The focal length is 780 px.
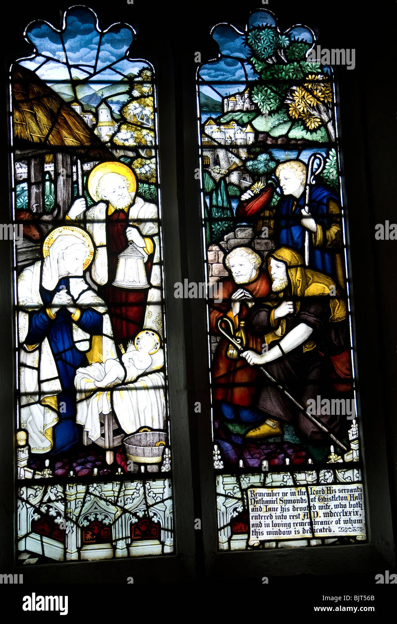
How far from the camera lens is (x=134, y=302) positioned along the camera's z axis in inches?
173

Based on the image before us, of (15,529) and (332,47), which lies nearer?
(15,529)

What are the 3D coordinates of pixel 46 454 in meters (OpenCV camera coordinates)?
(-0.81, 0.76, 4.18)

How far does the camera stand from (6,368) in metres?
4.22

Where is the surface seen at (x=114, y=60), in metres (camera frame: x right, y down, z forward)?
(-0.51, -1.52, 4.74)

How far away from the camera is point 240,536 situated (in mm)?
4172

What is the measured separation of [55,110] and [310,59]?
1586 mm

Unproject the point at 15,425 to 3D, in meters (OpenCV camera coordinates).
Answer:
(-0.98, 0.61, 4.18)

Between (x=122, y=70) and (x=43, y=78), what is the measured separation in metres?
0.47

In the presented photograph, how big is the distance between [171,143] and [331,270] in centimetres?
119

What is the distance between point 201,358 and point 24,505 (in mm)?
1220

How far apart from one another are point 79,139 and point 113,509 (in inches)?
83.6

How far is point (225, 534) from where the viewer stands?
4172 mm

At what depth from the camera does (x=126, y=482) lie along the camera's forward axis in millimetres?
4188

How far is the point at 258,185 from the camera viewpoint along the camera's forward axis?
15.2 feet

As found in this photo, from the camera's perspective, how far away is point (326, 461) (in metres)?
4.29

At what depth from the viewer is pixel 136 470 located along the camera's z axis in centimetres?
421

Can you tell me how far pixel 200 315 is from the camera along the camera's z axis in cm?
436

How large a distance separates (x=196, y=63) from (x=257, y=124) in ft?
1.70
